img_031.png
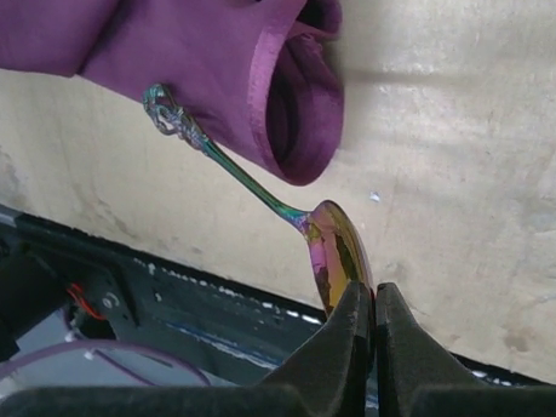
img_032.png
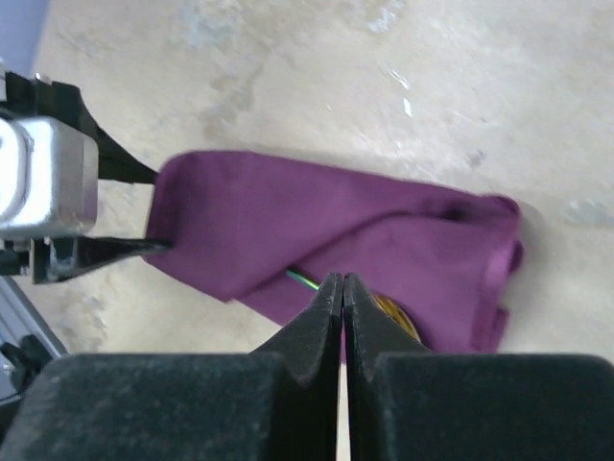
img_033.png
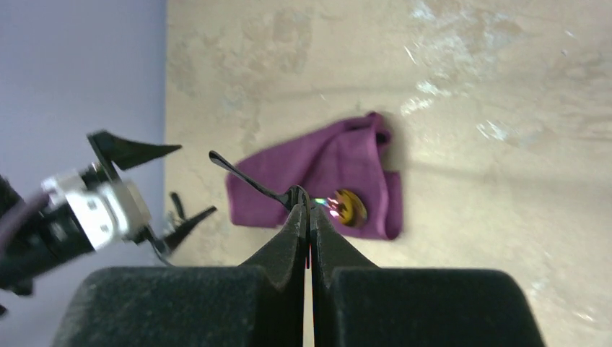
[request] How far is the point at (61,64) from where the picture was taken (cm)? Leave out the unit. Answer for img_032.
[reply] 45.5
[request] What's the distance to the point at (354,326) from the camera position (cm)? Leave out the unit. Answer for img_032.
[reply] 9.2
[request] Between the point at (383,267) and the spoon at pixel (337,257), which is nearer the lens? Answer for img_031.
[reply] spoon at pixel (337,257)
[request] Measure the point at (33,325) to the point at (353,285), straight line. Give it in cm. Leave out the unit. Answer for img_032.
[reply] 50.6
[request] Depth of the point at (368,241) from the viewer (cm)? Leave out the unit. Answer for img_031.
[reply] 28.1
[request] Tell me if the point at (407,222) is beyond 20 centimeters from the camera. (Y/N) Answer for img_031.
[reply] Y.
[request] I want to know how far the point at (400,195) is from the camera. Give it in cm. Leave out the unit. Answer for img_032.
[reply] 21.6
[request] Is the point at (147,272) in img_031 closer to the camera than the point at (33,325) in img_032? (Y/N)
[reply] Y.
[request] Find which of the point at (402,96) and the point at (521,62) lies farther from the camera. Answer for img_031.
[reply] point at (402,96)
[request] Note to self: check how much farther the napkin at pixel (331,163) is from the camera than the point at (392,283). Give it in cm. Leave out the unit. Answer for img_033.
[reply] 32.2
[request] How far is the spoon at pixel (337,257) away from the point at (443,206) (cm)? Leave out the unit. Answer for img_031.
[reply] 10.2
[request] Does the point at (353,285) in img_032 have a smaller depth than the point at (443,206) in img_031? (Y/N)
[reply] Y.
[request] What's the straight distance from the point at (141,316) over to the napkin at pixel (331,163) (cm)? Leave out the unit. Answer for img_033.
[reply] 32.8
